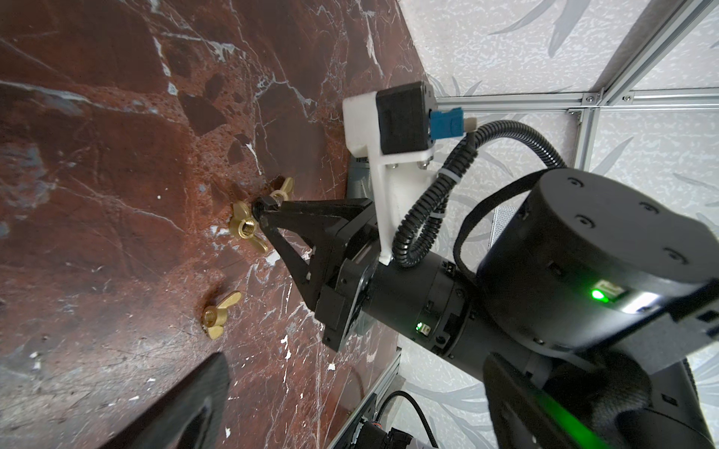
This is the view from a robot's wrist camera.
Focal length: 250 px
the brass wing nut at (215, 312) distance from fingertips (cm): 14
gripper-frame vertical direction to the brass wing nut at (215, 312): down
